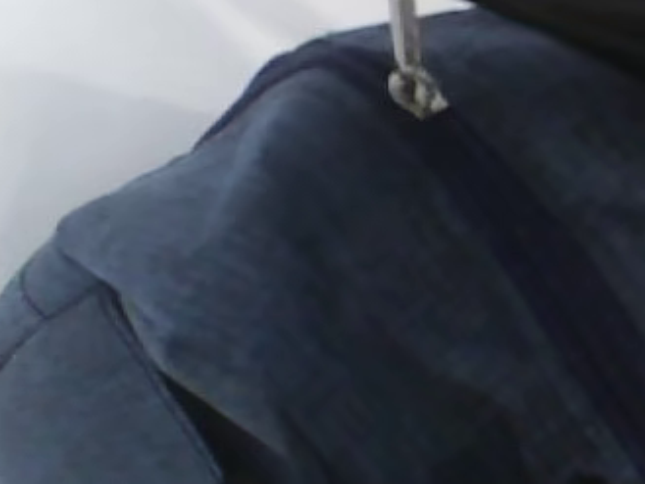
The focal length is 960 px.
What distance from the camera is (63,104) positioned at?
269mm

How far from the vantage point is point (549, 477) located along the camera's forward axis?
0.112 meters

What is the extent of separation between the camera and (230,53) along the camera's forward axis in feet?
0.947

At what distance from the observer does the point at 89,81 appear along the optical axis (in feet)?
0.894

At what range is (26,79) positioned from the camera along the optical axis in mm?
267

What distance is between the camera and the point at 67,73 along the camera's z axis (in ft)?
0.888

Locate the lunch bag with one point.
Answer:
[549, 306]

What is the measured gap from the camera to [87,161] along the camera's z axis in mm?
269

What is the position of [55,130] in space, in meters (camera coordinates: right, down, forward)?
(-0.071, -0.030, 0.267)

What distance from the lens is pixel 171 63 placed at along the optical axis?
28.1 cm
